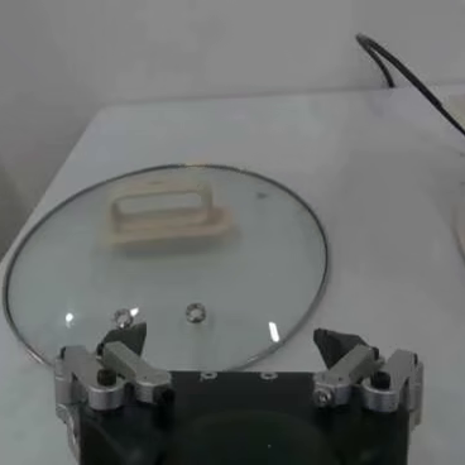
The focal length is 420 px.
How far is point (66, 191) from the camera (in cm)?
46.2
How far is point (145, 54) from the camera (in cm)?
60.0
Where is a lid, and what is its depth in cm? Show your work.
Position in the image: (183, 248)
Edge pixels: (9, 267), (326, 267)
Size in the image = 326 - 9 = 317 px
Actual size ≈ 27.2 cm
Depth = focal length · actual size / size in the image = 420 · 27.2 / 317 = 36.0 cm
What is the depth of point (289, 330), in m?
0.293
